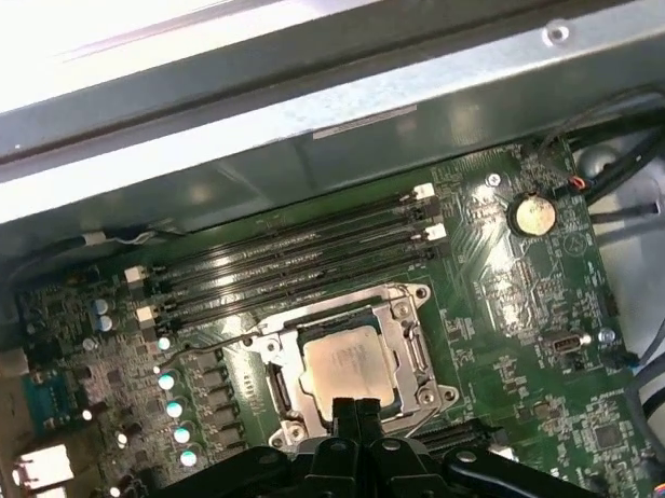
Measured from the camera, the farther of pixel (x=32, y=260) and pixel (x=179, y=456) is pixel (x=179, y=456).
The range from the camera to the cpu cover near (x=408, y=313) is 21.7 centimetres.
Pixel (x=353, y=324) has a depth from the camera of 22.0 centimetres.
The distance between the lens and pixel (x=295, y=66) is 7.4 centimetres.
